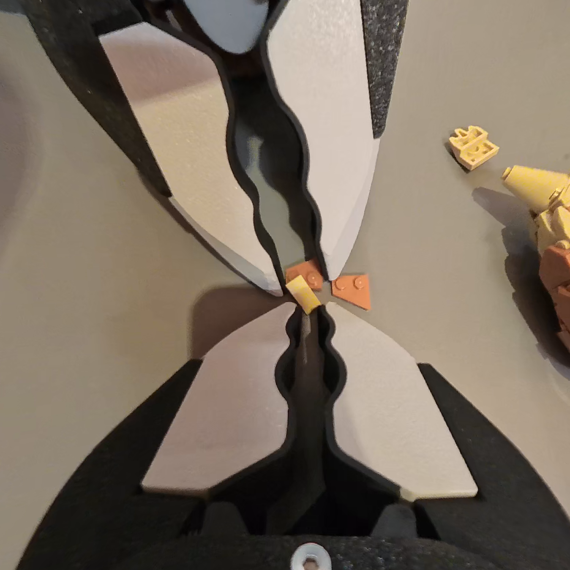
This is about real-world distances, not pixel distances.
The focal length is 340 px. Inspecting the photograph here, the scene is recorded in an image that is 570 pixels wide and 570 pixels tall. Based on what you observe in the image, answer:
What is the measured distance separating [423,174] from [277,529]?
0.551 ft

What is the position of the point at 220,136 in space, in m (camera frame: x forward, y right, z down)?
(0.110, -0.018, -0.043)

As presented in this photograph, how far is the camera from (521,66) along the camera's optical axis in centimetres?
17.9

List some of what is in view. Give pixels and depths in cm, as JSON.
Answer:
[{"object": "wedge plate", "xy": [308, 273], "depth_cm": 14.9}]

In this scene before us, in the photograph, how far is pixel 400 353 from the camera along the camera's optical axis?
0.315 feet

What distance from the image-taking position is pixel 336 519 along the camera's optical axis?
0.12m

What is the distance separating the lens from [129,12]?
0.317 ft

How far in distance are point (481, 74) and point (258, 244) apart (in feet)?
0.50

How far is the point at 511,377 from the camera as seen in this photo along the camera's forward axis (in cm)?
13.3

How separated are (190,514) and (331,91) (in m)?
0.11

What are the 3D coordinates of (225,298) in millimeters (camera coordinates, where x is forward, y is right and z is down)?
(153, -25, 8)

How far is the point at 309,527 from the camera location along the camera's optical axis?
121 mm

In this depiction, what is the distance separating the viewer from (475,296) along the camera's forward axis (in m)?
0.14

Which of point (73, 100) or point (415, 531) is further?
point (73, 100)

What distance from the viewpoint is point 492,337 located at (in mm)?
139

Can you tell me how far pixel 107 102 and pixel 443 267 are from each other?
0.14 meters
